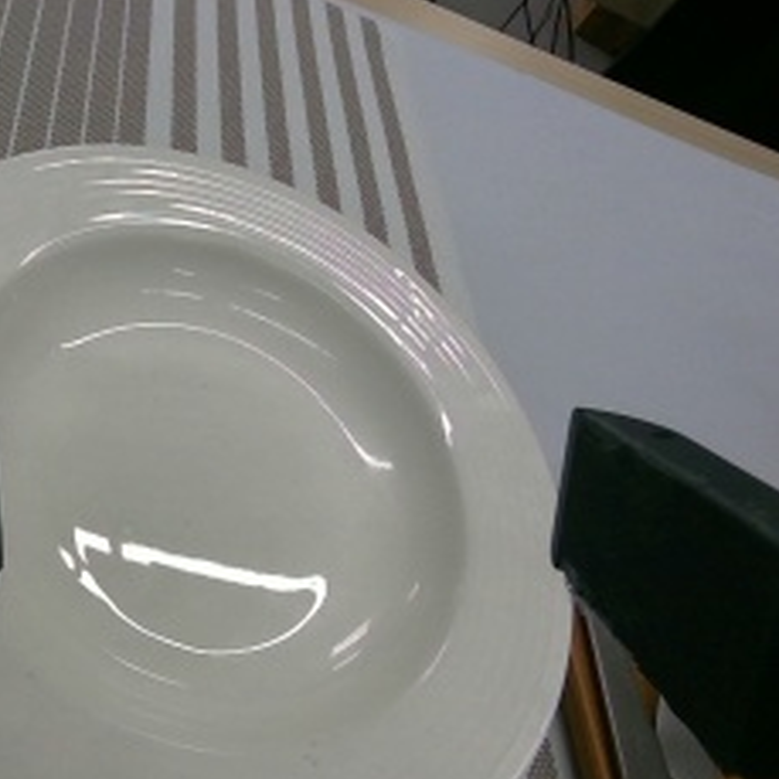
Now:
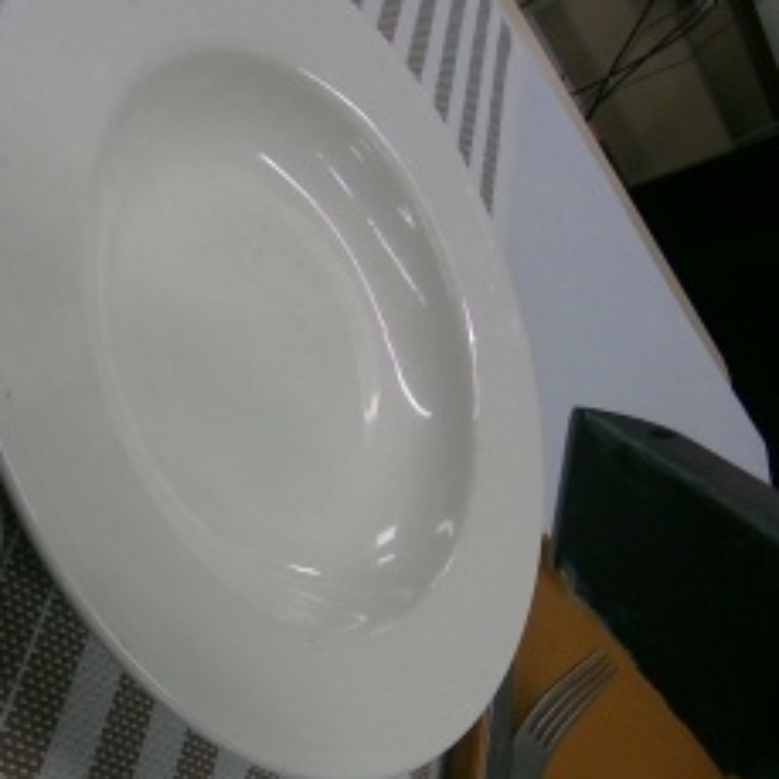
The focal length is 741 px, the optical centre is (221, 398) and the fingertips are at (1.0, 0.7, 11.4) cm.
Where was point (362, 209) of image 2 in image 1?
[245, 310]
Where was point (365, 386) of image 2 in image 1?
[312, 461]
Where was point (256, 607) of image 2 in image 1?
[238, 753]
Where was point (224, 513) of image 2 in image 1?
[195, 665]
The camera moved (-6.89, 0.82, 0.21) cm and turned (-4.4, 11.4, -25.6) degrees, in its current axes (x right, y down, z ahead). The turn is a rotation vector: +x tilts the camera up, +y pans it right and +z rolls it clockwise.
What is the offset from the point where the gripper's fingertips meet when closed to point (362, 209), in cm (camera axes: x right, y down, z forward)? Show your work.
Same point in image 1: (245, 310)
Lens distortion: small
Corrected for the turn = (245, 310) rotated by (4.4, -11.4, 25.6) degrees = (150, 239)
Shift in x = 150 - 362 = -212 px
Pixels from centre = 150 - 221 = -71 px
Depth = (focal length * move right - pixels from centre * move ahead) / shift = (741 * (-6.89) - (-71) * 0.21) / (-212) = (-5105.49 - (-14.91)) / (-212) = -5090.58 / (-212) = 24.0 cm
Right of the camera = (x - centre x) * depth / focal length = (362 - 221) * 24.0 / 741 = 4.6 cm
Down from the camera = (y - centre y) * depth / focal length = (209 - 398) * 24.0 / 741 = -6.1 cm
From the fingertips = (right, down, depth) - fingertips = (4.6, -6.1, 24.0) - (1.0, 0.7, 11.4) = (3.6, -6.8, 12.6) cm
Between the fingers? no
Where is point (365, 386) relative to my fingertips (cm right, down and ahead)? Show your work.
Same point in image 1: (312, 461)
Lens distortion: small
Corrected for the turn = (312, 461) rotated by (4.4, -11.4, 25.6) degrees = (145, 406)
Shift in x = 145 - 365 = -220 px
Pixels from centre = 145 - 221 = -76 px
Depth = (focal length * move right - pixels from centre * move ahead) / shift = (741 * (-6.89) - (-76) * 0.21) / (-220) = (-5105.49 - (-15.96)) / (-220) = -5089.53 / (-220) = 23.1 cm
Right of the camera = (x - centre x) * depth / focal length = (365 - 221) * 23.1 / 741 = 4.5 cm
Down from the camera = (y - centre y) * depth / focal length = (386 - 398) * 23.1 / 741 = -0.4 cm
From the fingertips = (right, down, depth) - fingertips = (4.5, -0.4, 23.1) - (1.0, 0.7, 11.4) = (3.5, -1.1, 11.7) cm
Between the fingers? no
